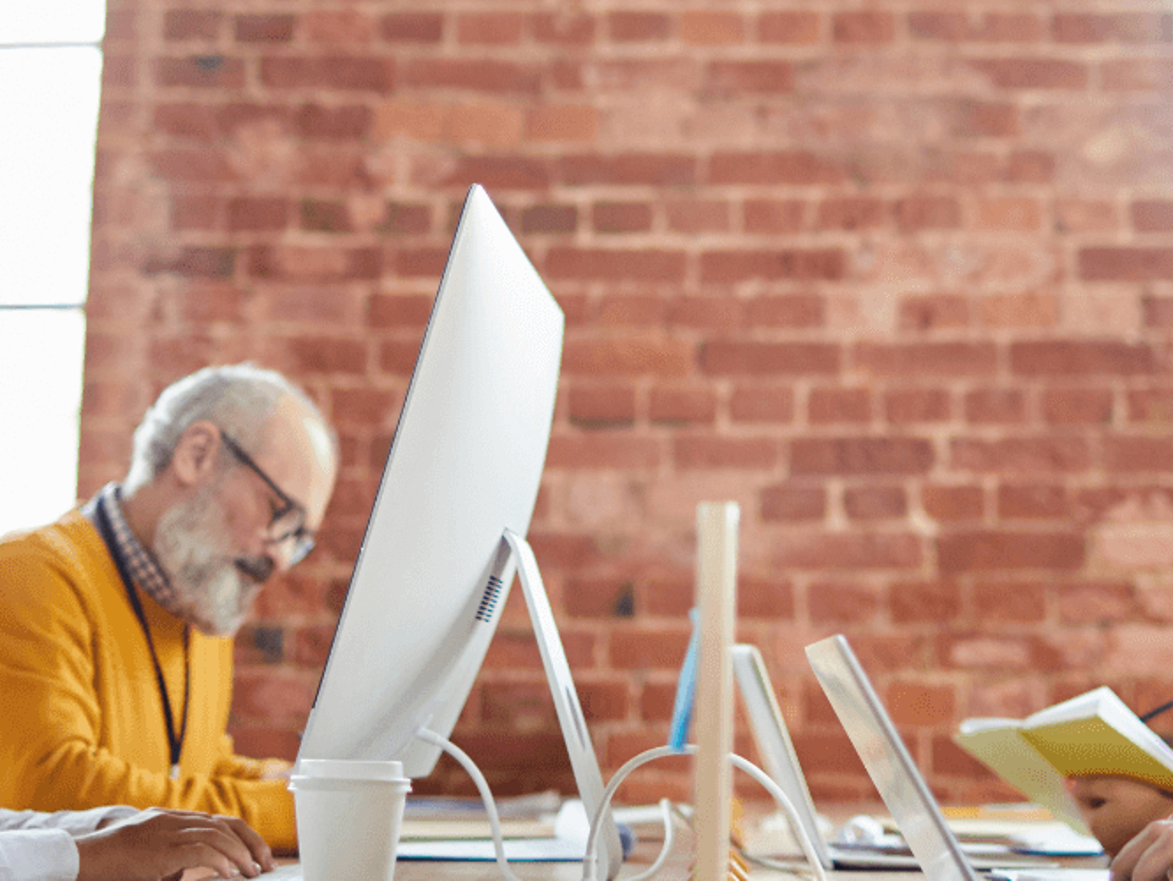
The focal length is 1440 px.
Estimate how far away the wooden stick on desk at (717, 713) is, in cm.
74.3
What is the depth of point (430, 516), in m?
0.897
